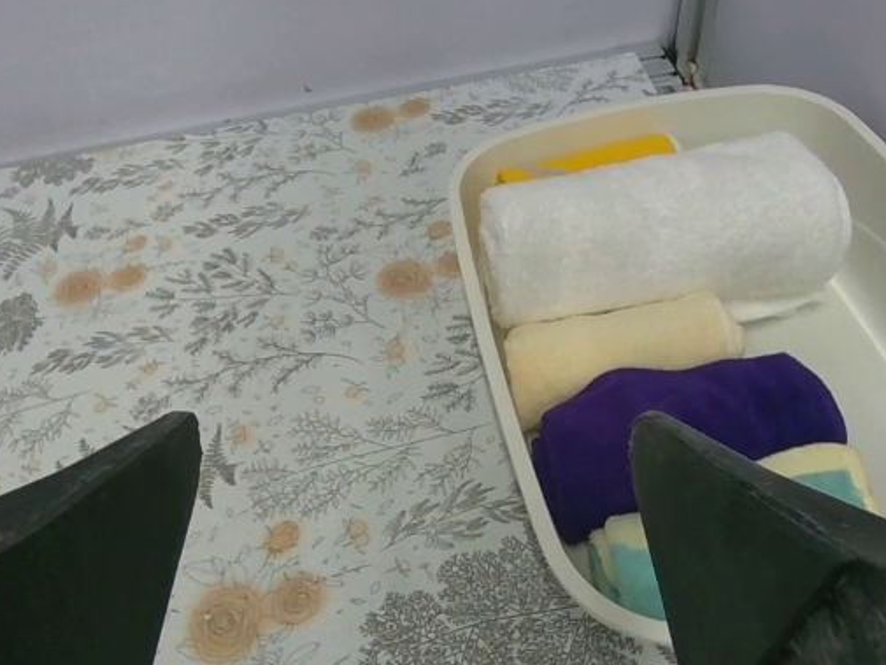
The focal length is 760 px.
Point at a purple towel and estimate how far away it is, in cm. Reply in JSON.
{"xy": [753, 402], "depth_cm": 38.5}
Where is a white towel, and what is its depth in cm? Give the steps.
Location: (718, 218)
Edge pixels: (487, 280), (847, 209)
Size in pixels = sqrt((847 - 487)^2 + (280 - 209)^2) = 367 px
Physical size: about 21.1 cm
Depth = focal length * physical size / size in pixels = 760 * 21.1 / 367 = 43.7 cm
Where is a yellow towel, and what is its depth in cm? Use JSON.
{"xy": [681, 332], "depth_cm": 43.1}
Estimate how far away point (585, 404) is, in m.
0.408
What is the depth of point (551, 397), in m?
0.433
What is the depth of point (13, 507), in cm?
9.4
